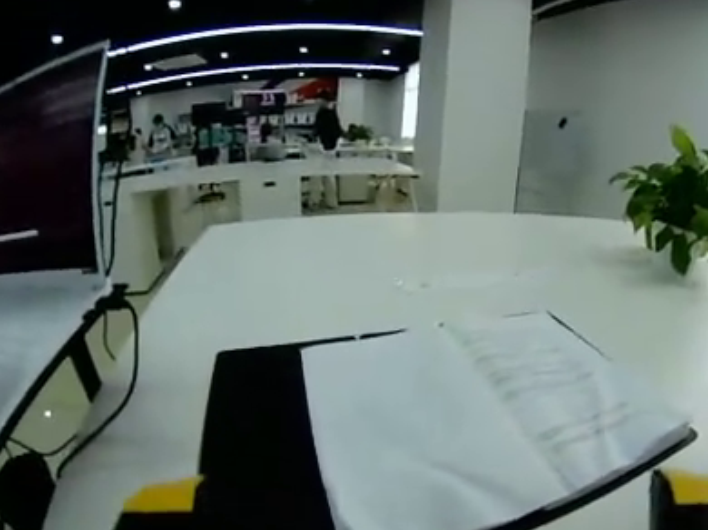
Prompt: How long would a straight line from the folder at (x=447, y=416) to the spot at (x=284, y=189) be?
Response: 2234 millimeters

Prompt: How long would a straight line from the spot at (x=647, y=527) to the potted plant at (x=687, y=196) be?
Response: 841 millimeters

Prompt: How long would a straight line from the spot at (x=609, y=503) to the spot at (x=177, y=320) be?
Response: 606 millimeters

Prompt: How long would a straight line from the spot at (x=678, y=88) to the spot at (x=231, y=24) be?
Response: 4976 millimeters

Prompt: Given 200 millimeters, is the folder at (x=447, y=416) nearer the camera than that? Return a boolean.
Response: false

Prompt: Tell me which of the potted plant at (x=687, y=196) and the spot at (x=284, y=189) sits nearer to the lens.
Response: the potted plant at (x=687, y=196)

Prompt: Let me know the depth of the spot at (x=231, y=24).
Response: 4167 millimeters

Prompt: is the spot at (x=204, y=420) further away than 100 millimeters from cam
Return a boolean.
Response: true

